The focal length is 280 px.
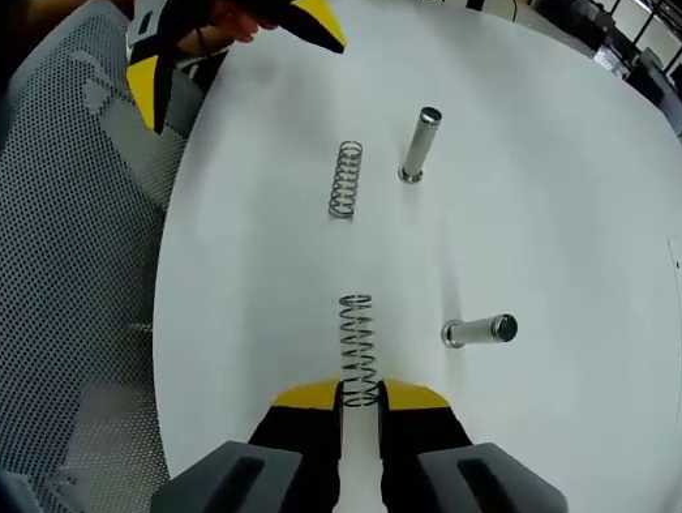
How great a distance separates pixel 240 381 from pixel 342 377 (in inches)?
2.34

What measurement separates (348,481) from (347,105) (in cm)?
27.0

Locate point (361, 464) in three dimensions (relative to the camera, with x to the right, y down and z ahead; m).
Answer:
(0.011, 0.118, 0.125)

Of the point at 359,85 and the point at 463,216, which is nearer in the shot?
the point at 463,216

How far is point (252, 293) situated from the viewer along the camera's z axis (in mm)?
158

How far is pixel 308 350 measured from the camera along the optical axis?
0.483 feet

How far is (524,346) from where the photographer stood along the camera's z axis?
0.144 meters

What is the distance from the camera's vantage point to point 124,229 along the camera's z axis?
18.3cm

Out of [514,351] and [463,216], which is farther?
[463,216]

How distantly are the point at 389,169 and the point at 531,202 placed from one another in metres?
0.118

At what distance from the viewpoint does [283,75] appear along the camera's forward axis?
0.223 m

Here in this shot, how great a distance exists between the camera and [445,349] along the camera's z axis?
146 millimetres

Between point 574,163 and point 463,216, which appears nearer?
point 463,216

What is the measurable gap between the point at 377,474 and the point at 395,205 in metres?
0.169

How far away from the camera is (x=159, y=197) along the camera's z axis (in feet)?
0.725

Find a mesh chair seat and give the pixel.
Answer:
[68, 281]

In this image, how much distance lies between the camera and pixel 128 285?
0.180 metres

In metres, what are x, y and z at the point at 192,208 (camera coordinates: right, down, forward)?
(-0.108, -0.035, 0.178)
